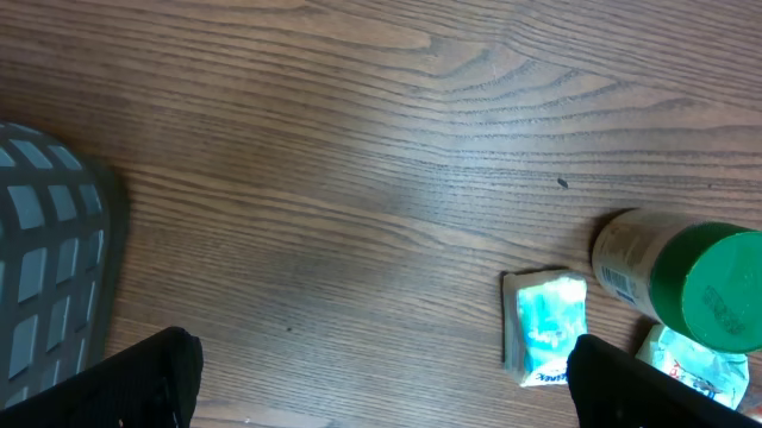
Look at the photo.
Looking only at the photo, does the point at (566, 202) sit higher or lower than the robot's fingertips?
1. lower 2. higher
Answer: 2
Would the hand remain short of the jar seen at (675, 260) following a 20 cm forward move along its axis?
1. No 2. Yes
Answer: 1
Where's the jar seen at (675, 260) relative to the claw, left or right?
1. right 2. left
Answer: 1
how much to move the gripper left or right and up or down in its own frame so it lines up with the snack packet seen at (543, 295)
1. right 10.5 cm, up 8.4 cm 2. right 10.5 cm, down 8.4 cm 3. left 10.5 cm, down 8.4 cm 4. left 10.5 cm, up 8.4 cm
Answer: 2
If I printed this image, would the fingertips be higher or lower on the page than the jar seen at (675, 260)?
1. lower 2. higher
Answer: 1
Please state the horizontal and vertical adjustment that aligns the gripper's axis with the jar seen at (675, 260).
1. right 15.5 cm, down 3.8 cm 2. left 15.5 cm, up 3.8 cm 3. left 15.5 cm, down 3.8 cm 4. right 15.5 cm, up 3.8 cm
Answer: 1
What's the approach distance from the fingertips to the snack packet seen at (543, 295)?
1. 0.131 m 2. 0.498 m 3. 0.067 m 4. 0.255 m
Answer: 1
